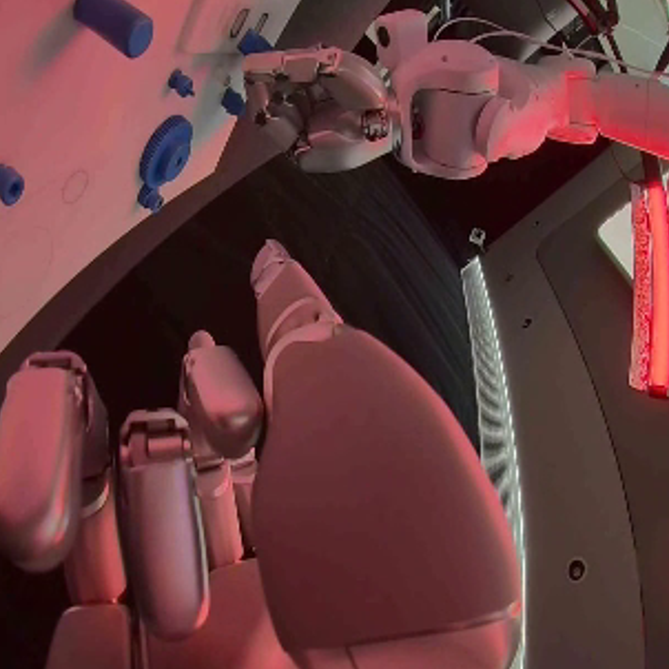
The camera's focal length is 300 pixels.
**Distance of pixel (539, 355) from the lens?**
65.8 inches

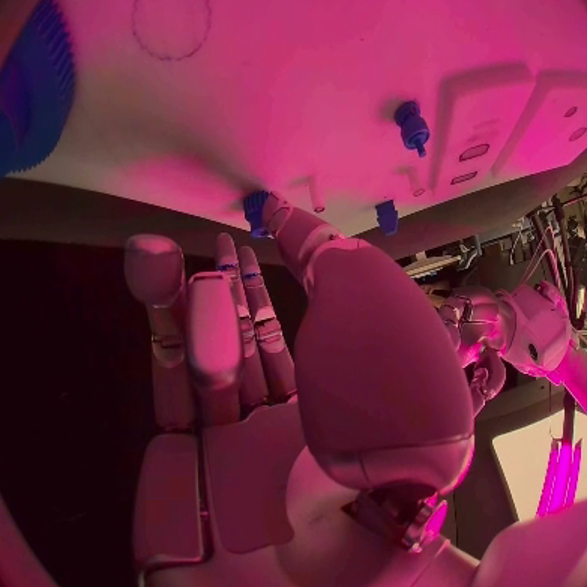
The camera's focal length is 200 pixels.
**Distance of pixel (443, 110) from the lens?**
2.7 inches

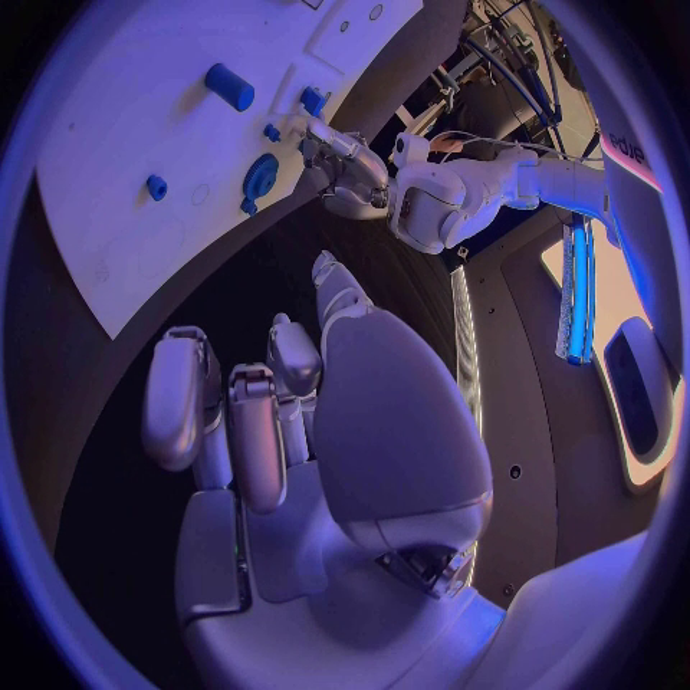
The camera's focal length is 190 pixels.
**Distance of pixel (246, 173) from the lens?**
7.9 inches

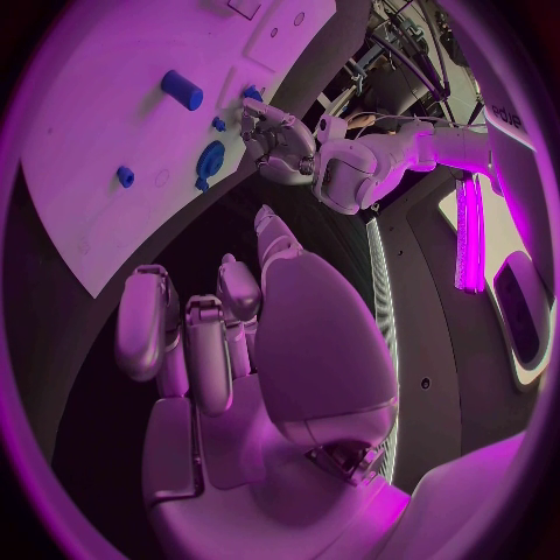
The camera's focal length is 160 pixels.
**Distance of pixel (413, 292) from the lens?**
50.0 inches

